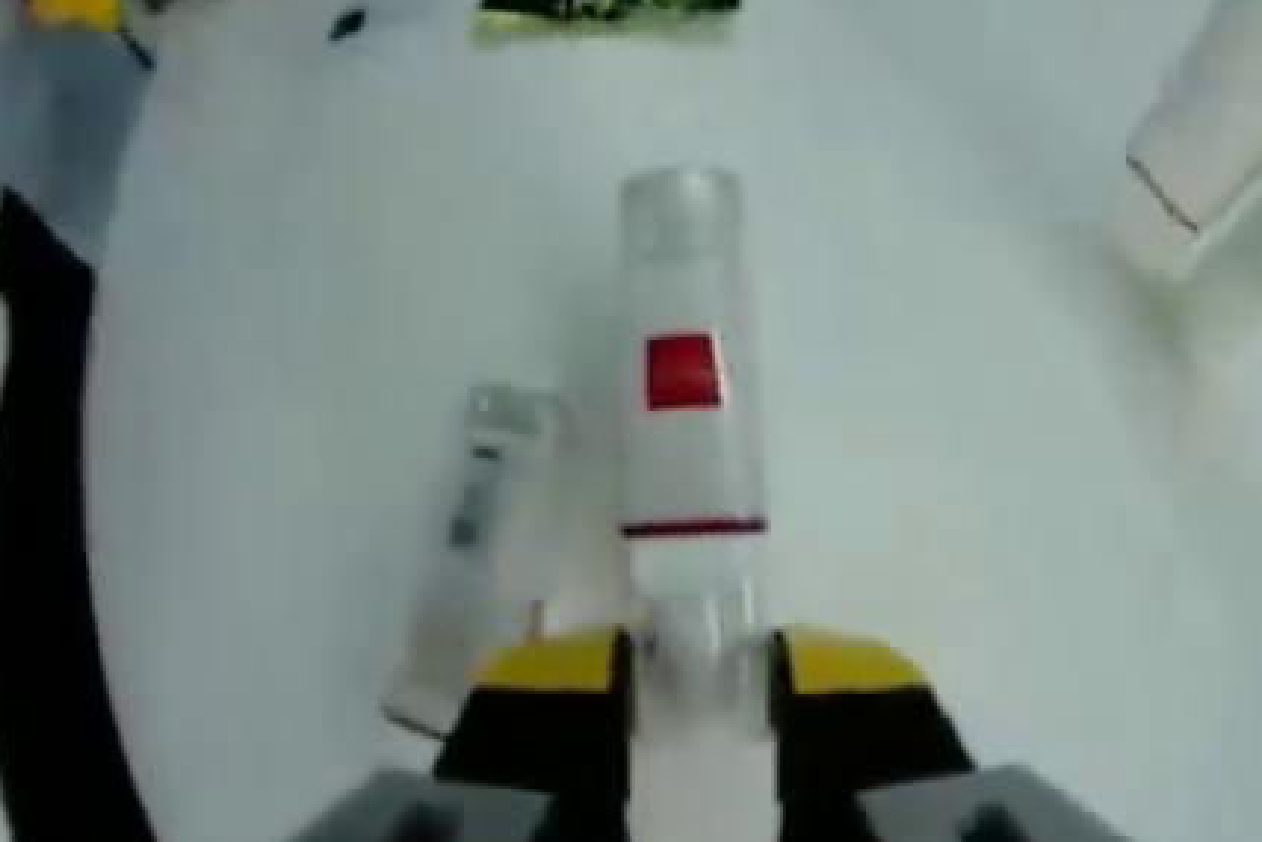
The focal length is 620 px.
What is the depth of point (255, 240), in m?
0.185
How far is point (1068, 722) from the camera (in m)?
0.129
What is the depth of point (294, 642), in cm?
13.0
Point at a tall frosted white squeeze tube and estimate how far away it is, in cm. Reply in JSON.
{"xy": [690, 400], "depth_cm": 11.3}
